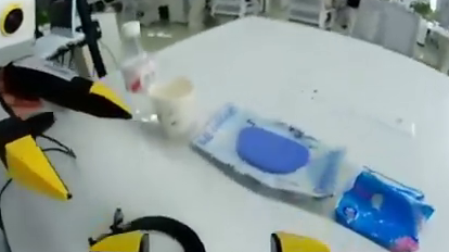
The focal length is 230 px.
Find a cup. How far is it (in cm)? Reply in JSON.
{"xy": [174, 100], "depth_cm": 31.3}
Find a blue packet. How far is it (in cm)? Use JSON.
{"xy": [383, 209], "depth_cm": 20.7}
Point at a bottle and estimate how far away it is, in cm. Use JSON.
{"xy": [138, 67], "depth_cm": 34.0}
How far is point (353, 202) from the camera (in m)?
0.229
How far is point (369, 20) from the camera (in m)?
1.086
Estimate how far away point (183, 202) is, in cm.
27.1
